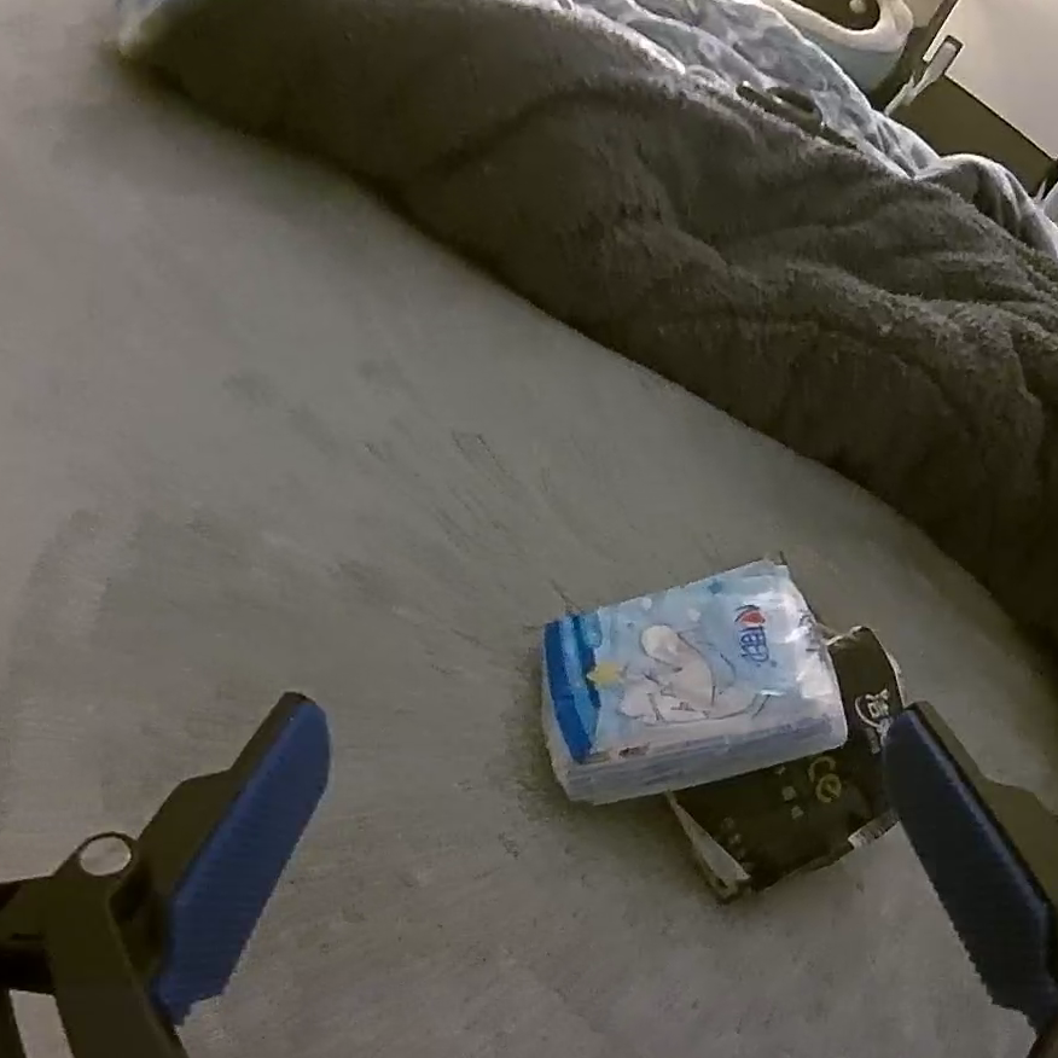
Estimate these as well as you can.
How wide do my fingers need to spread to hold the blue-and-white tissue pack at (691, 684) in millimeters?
75
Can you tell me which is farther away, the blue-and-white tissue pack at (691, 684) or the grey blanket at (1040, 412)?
grey blanket
